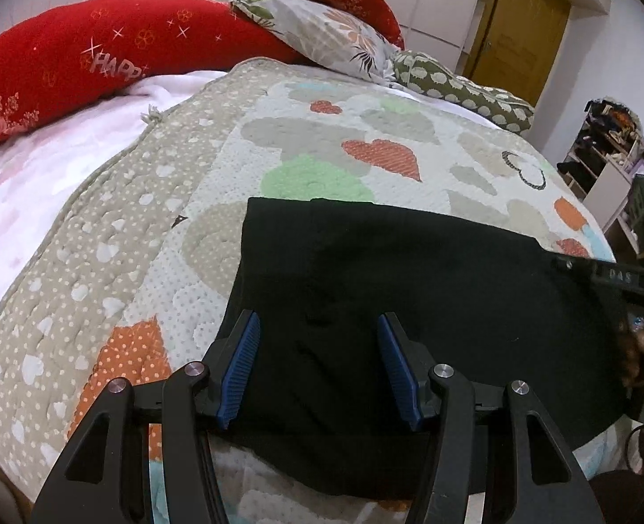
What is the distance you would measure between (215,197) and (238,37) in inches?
18.61

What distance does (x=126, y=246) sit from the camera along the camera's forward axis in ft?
0.490

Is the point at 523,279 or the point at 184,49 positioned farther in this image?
the point at 184,49

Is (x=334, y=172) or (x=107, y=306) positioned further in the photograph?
(x=334, y=172)

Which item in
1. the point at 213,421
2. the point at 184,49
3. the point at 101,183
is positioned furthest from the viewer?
the point at 184,49

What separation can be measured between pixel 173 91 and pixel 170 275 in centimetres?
40.1

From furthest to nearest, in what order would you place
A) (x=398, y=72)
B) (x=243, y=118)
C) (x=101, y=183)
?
(x=398, y=72) > (x=243, y=118) > (x=101, y=183)

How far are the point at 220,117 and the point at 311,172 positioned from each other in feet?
0.489

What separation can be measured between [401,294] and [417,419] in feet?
0.269

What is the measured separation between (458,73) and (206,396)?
3.073m

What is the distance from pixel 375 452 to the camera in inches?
3.60

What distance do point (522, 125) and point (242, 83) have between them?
27.93 inches

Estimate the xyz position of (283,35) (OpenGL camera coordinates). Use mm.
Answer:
(-83, 501, -450)

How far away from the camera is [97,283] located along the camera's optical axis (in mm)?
124

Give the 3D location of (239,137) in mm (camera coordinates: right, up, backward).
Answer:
(-86, 130, -257)

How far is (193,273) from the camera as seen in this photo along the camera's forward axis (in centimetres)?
15.1

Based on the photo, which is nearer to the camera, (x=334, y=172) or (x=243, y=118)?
(x=334, y=172)

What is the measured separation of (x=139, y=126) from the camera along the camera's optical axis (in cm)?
26.8

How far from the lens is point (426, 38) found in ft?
4.612

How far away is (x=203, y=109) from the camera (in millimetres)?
277

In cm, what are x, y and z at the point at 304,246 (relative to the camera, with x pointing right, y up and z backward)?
(-0.9, 0.8, -13.9)

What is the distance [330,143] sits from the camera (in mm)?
281

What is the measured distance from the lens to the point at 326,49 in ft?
1.550
